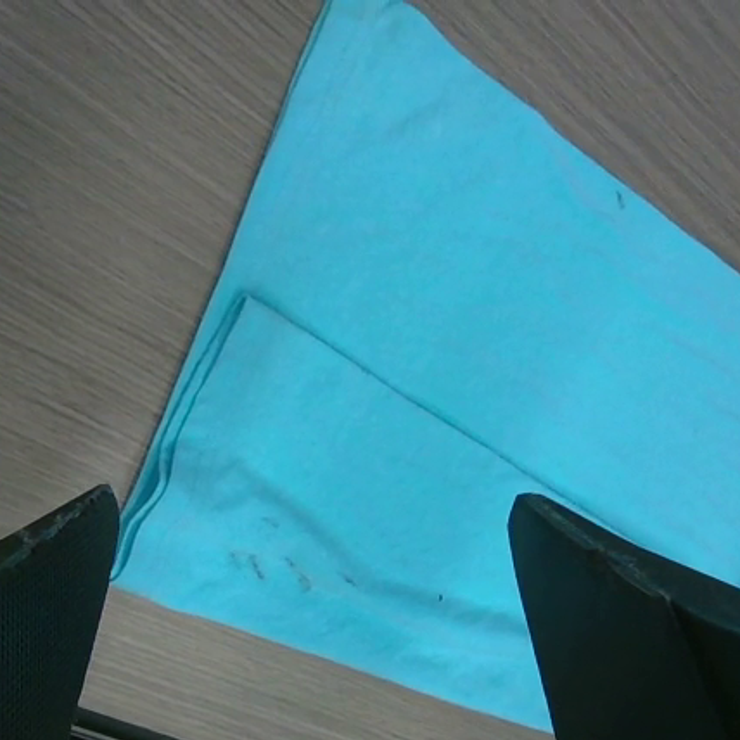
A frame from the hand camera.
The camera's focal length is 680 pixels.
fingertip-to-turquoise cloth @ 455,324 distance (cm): 21.0
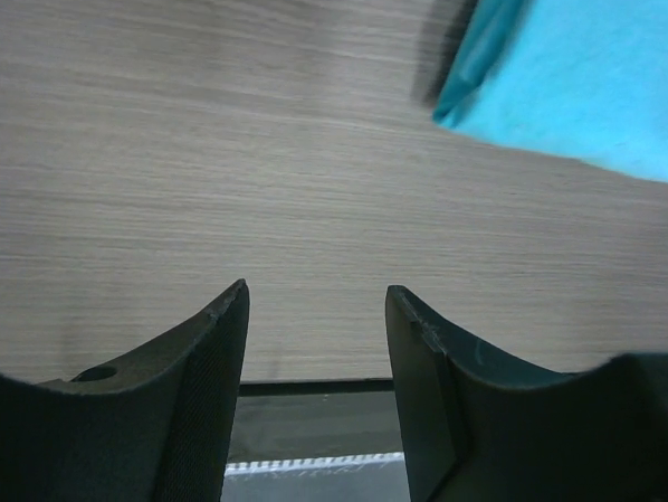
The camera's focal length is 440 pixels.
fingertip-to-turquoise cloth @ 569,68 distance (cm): 15.7
